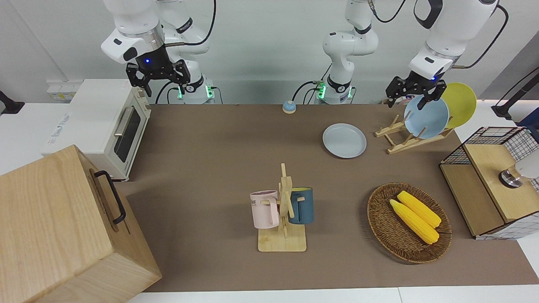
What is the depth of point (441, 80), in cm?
72.9
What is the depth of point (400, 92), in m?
0.754
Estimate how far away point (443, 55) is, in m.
0.609
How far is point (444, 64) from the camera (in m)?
0.614
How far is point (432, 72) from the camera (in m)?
0.610
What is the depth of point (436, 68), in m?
0.611
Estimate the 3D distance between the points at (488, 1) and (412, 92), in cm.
26.6
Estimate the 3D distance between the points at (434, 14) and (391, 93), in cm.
21.8
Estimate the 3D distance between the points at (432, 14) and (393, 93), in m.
0.217
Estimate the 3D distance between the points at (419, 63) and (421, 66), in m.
0.010
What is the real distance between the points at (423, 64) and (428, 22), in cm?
9.8
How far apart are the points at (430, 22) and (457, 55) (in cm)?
10.1
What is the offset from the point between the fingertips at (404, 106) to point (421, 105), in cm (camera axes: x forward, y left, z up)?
-1.9, -4.4, -0.2
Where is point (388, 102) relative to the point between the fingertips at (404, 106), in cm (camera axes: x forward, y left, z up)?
-1.6, 5.6, 0.8
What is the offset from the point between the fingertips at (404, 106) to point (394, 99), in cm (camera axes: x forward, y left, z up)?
-3.5, 4.7, 1.3
